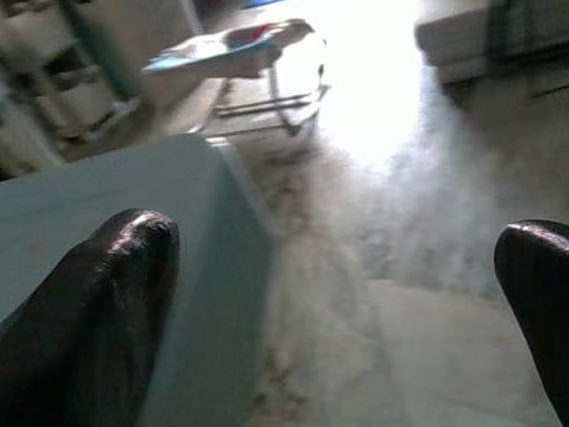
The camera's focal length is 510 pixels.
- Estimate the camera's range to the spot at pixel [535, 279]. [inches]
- Approx. 3.4 inches.
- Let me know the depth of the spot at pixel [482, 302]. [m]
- Approx. 0.923 metres.
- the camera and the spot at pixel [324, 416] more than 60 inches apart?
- No.
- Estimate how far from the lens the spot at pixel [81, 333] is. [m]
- Approx. 0.063 metres.
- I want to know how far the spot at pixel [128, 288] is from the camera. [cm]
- Approx. 7.7 centimetres.
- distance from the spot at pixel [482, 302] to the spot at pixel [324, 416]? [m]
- Approx. 0.353 metres.
